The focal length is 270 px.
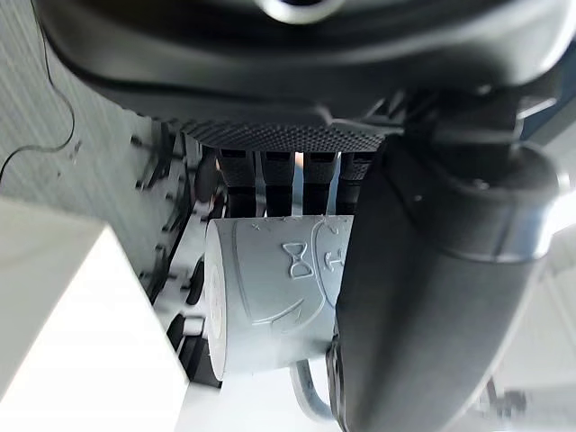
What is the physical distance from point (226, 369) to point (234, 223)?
0.057 m

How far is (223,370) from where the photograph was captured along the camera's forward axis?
0.340ft

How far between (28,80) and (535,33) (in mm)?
1422

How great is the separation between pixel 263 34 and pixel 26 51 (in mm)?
1381

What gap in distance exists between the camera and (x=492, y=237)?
44 millimetres

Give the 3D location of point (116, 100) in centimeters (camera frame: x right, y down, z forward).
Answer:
(-3.7, -2.5, 5.3)

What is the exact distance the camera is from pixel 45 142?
1080 millimetres

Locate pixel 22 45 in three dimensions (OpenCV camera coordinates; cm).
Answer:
(-93.0, -61.0, 86.1)

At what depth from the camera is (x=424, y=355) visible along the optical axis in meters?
0.054

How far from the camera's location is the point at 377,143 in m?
0.078

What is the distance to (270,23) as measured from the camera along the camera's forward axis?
0.135 feet

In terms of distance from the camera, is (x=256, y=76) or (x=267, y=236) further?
(x=267, y=236)

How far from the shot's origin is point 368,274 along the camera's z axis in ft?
0.201

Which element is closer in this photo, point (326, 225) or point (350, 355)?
point (350, 355)

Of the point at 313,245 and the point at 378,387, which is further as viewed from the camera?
the point at 313,245

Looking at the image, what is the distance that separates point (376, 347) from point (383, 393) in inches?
0.43

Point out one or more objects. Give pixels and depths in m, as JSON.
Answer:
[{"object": "cup", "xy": [269, 306], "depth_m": 0.101}]

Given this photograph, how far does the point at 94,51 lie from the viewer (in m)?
0.045
